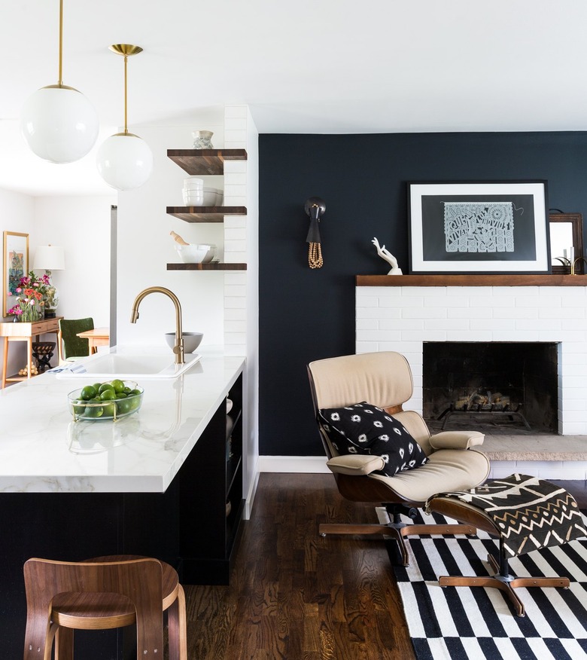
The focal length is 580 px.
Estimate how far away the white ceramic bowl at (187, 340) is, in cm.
322.3
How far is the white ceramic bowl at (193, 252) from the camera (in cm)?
335.0
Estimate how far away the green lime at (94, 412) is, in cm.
179.1
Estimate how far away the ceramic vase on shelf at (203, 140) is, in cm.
335.4
